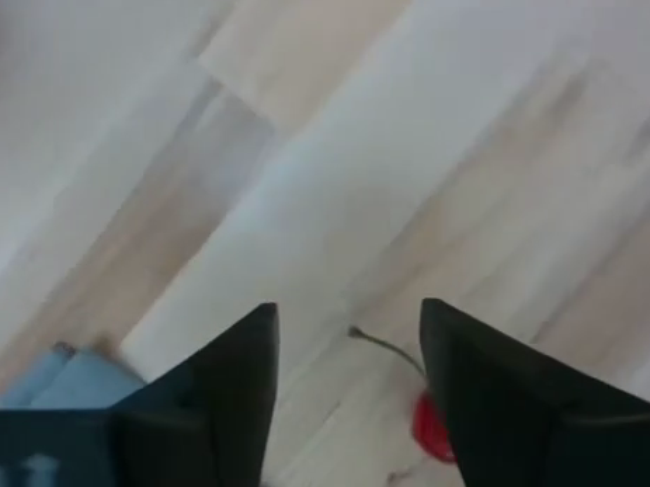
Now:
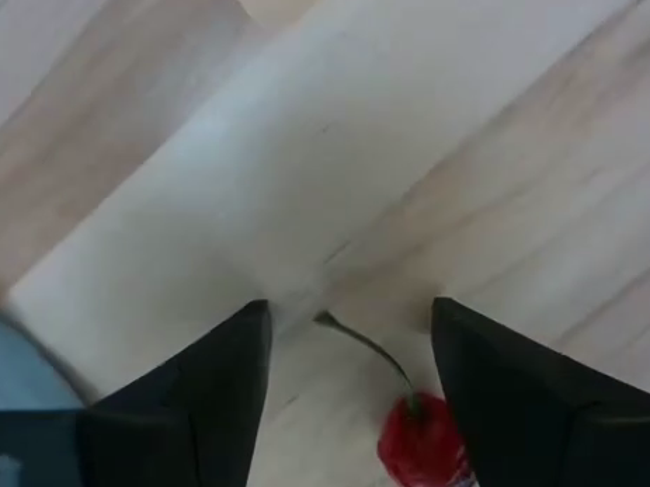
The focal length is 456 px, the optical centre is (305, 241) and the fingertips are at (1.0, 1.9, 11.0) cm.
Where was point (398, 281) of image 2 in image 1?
[406, 297]
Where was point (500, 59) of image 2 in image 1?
[453, 127]
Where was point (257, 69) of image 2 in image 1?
[283, 158]
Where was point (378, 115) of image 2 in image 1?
[372, 178]
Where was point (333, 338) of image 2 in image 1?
[364, 348]
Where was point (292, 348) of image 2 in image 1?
[333, 361]
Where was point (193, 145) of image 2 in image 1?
[244, 216]
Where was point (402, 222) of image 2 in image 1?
[401, 253]
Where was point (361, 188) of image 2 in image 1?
[367, 232]
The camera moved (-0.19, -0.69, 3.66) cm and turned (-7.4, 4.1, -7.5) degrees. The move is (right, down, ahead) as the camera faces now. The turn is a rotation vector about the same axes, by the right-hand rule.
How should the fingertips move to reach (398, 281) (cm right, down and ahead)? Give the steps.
In image 1: (406, 297)
Lens distortion: small
With the camera's turn undone = (406, 297) rotated by (7.4, -4.1, 7.5) degrees = (367, 248)
Parallax in y = 248 - 281 = -33 px
Pixels from centre = 248 - 241 = 7 px
Depth = (focal length * move down - pixels from centre * move ahead) / parallax = (456 * (-0.69) - 7 * 3.66) / (-33) = (-314.64 - 25.62) / (-33) = -340.26 / (-33) = 10.3 cm
Right of the camera = (x - centre x) * depth / focal length = (398 - 305) * 10.3 / 456 = 2.1 cm
Down from the camera = (y - centre y) * depth / focal length = (281 - 241) * 10.3 / 456 = 0.9 cm
Offset = (right, down, depth) - fingertips = (2.1, 0.9, 10.3) - (1.0, 1.9, 11.0) = (1.1, -1.0, -0.7) cm
Would closing now pinch that exact spot? maybe
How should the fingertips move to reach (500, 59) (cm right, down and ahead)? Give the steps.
In image 1: (453, 127)
Lens distortion: small
With the camera's turn undone = (453, 127) rotated by (7.4, -4.1, 7.5) degrees = (440, 84)
Parallax in x = 440 - 500 = -60 px
Pixels from centre = 440 - 305 = 135 px
Depth = (focal length * move right - pixels from centre * move ahead) / parallax = (456 * (-0.19) - 135 * 3.66) / (-60) = (-86.64 - 494.1) / (-60) = -580.74 / (-60) = 9.7 cm
Right of the camera = (x - centre x) * depth / focal length = (500 - 305) * 9.7 / 456 = 4.1 cm
Down from the camera = (y - centre y) * depth / focal length = (59 - 241) * 9.7 / 456 = -3.9 cm
Offset = (right, down, depth) - fingertips = (4.1, -3.9, 9.7) - (1.0, 1.9, 11.0) = (3.1, -5.8, -1.3) cm
Would closing now pinch that exact spot? no
